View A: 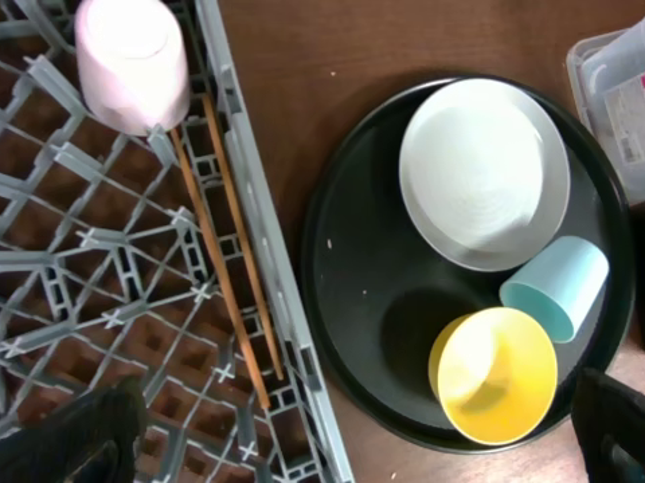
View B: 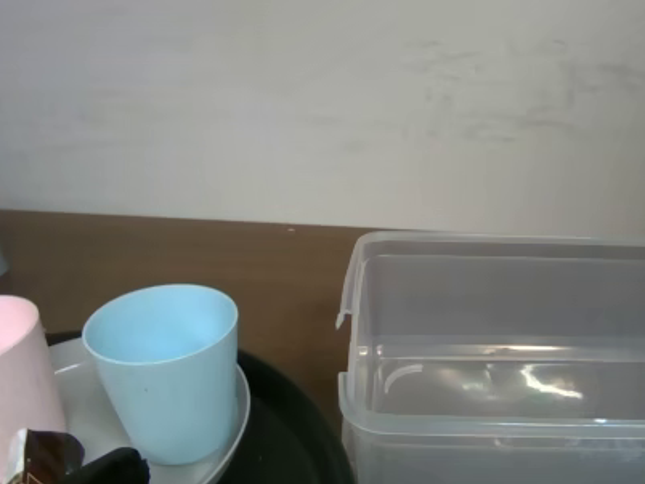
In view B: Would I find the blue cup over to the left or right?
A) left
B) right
A
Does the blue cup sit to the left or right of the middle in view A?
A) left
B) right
B
